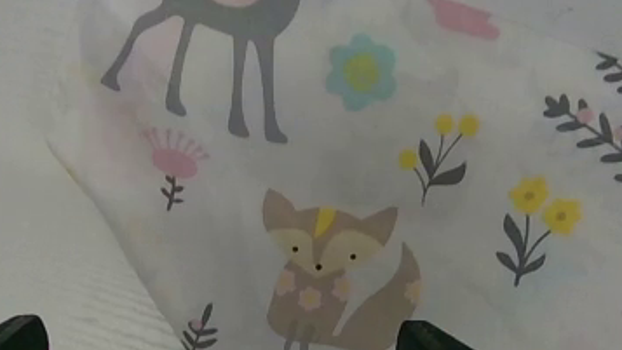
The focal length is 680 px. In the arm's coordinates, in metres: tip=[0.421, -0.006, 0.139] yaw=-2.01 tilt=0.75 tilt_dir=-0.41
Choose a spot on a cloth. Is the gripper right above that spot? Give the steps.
Cloth: pixel (324, 155)
Spot straight below the gripper: (242, 259)
Gap right in the picture ~ 0.031 m
Gap up in the picture ~ 0.040 m
Picture right, in the arm's axes = (cos(yaw), sin(yaw)) = (cos(-2.01), sin(-2.01)) = (-0.425, -0.905)
Picture up, in the arm's axes = (-sin(yaw), cos(yaw)) = (0.905, -0.425)
Move = gap right * picture right + gap up * picture up = 0.031 * (-0.425, -0.905) + 0.040 * (0.905, -0.425) = (0.023, -0.045) m
Goal = tip + move = (0.421, -0.006) + (0.023, -0.045) = (0.444, -0.051) m
Distance to move = sqrt(0.023**2 + (-0.045)**2) = 0.051 m
Lined up (within 0.02 m)? 0.051 >= 0.02, so no
